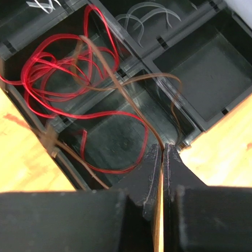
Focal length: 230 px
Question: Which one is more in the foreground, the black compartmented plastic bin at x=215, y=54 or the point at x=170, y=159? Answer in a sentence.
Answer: Between the black compartmented plastic bin at x=215, y=54 and the point at x=170, y=159, the one that comes first in depth is the point at x=170, y=159.

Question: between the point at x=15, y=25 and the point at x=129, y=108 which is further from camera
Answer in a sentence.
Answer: Given the point at x=15, y=25 and the point at x=129, y=108, the farther one from the lens is the point at x=15, y=25.

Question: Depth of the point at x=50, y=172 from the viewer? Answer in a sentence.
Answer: Along the camera's viewing axis, the point at x=50, y=172 is 36.9 cm out.

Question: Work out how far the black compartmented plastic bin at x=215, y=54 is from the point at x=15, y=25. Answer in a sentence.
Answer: The real-world distance between the black compartmented plastic bin at x=215, y=54 and the point at x=15, y=25 is approximately 33.9 cm.

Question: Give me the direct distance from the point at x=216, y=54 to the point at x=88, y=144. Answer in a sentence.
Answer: In the real scene, the point at x=216, y=54 and the point at x=88, y=144 are separated by 24.6 cm, point to point.

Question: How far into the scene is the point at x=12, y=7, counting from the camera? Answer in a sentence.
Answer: The point at x=12, y=7 is at a depth of 41.5 cm.

